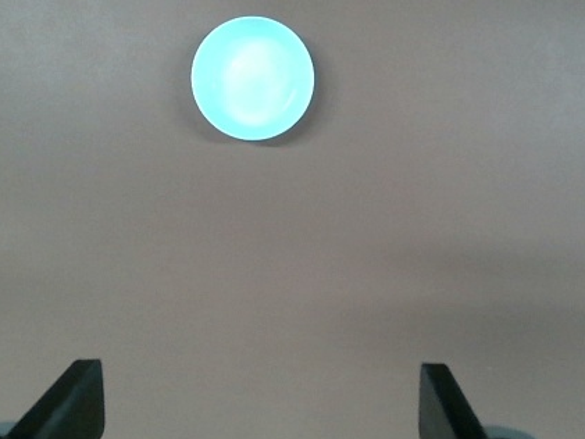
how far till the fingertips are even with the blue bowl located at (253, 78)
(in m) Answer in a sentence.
The along-axis distance from the fingertips to the blue bowl works out to 0.418m.

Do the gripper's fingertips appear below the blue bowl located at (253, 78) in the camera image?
Yes.

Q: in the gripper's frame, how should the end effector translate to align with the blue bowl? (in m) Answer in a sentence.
To center the blue bowl on the tool axis, the gripper moves 0.036m to the left and 0.119m up.

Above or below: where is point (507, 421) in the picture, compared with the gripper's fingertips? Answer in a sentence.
Point (507, 421) appears below the gripper's fingertips in the picture.

